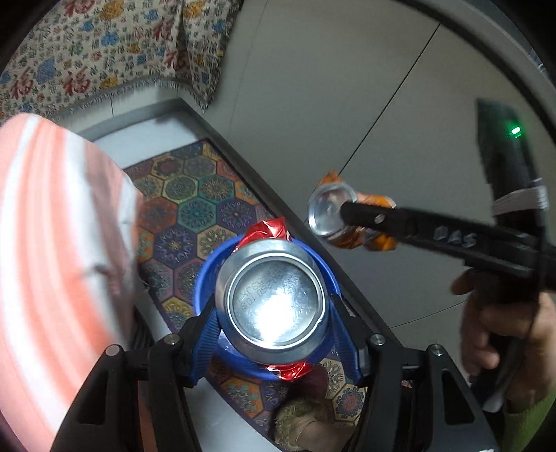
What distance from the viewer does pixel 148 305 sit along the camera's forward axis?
1.471 feet

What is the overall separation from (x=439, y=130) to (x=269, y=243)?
0.328 m

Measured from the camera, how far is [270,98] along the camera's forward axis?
44.5 cm

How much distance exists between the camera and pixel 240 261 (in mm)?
107

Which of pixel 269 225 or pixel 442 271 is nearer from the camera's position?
pixel 269 225

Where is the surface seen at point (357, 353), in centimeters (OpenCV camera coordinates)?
(3.3, 4.4, 7.0)

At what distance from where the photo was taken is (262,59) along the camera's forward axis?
1.264 ft

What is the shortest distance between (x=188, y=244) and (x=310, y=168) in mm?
387

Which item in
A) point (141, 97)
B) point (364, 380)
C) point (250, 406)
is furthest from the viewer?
point (141, 97)

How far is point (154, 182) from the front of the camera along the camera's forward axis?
24.90 inches

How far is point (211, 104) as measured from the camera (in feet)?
2.104

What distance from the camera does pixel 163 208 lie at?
1.958 feet

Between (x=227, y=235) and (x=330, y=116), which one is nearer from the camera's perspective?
(x=330, y=116)

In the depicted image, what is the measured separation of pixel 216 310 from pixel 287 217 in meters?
0.561

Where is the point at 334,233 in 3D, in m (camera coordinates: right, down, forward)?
(0.042, -0.005, 0.144)

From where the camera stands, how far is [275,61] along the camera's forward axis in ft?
1.205

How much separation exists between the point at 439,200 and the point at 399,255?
6.17 inches

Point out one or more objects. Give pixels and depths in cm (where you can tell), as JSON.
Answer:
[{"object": "striped worktop", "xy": [52, 243]}, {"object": "orange can", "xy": [346, 238], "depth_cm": 14.0}, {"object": "red can", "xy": [275, 303], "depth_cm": 10.1}]
